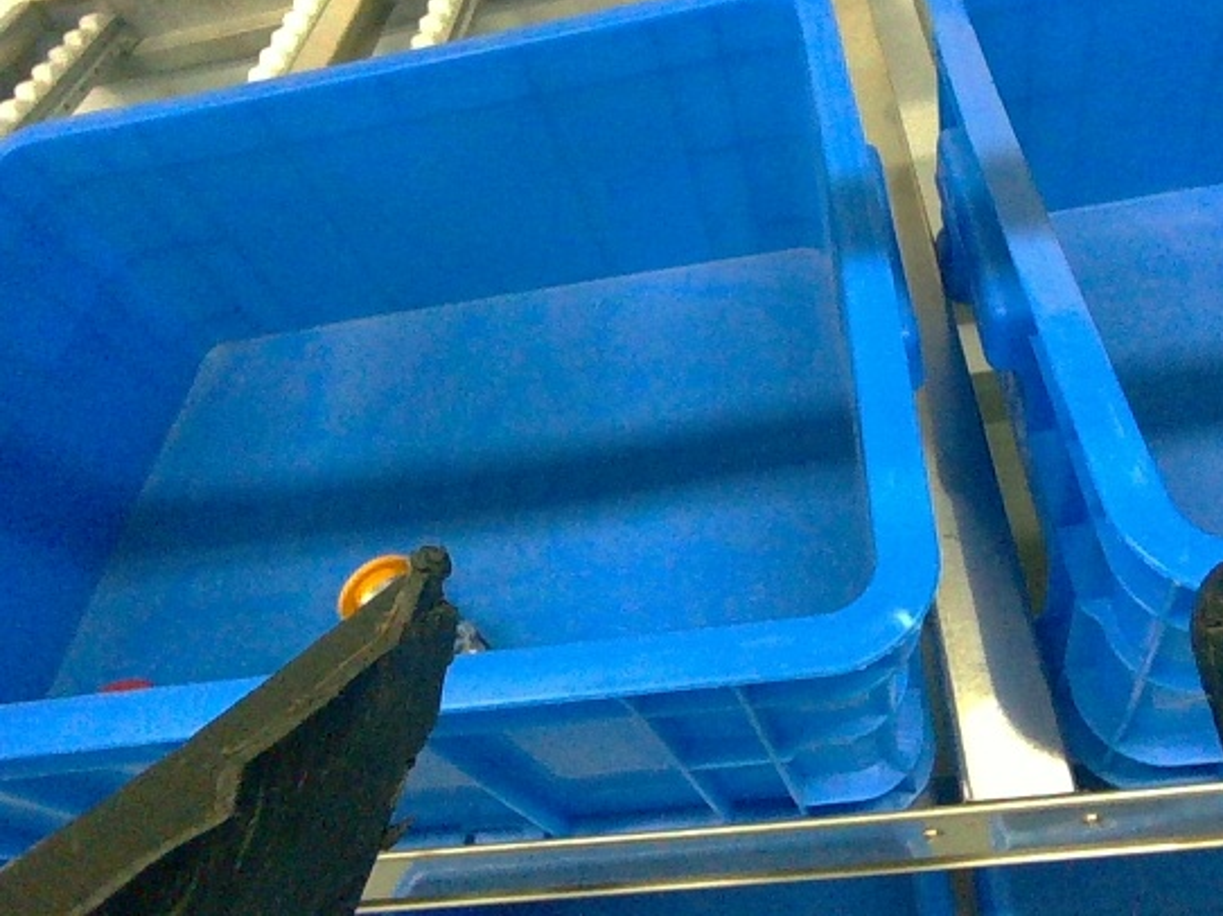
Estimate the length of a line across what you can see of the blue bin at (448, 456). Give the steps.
True span ≈ 34.5 cm
Edge pixels: (415, 52), (481, 839)
Span in pixels = √((481 − 415)² + (839 − 52)²) = 790 px
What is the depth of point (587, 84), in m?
0.435
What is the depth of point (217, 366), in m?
0.557
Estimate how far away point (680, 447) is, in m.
0.460
